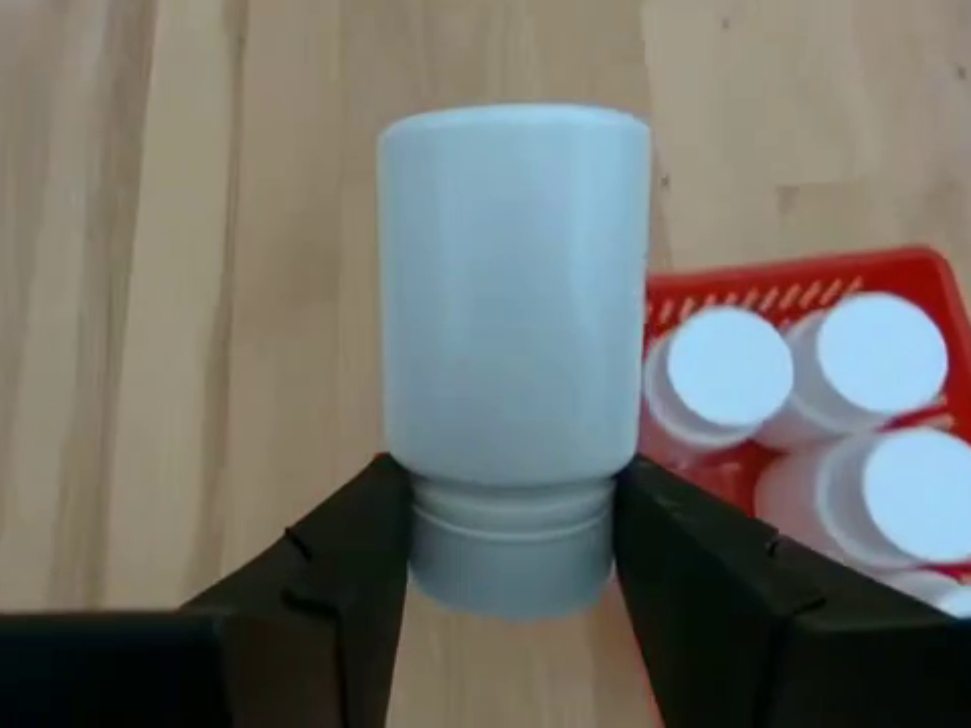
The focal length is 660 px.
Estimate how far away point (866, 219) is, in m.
0.269
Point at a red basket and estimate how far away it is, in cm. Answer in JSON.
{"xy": [777, 290], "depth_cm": 21.7}
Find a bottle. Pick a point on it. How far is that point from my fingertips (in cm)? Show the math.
Where the fingertips would meet: at (504, 480), depth ≈ 10.9 cm
Bottle: at (512, 183), depth ≈ 8.2 cm
Forward = object depth - fingertip depth = 8.2 - 10.9 = -2.7 cm
Right of the fingertips ≈ -0.2 cm
Down from the fingertips ≈ -4.2 cm
Total distance = √(forward² + right² + down²) = √((-2.7)² + (-0.2)² + (-4.2)²) = 5.0 cm
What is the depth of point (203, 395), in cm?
27.3
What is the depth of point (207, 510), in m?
0.261
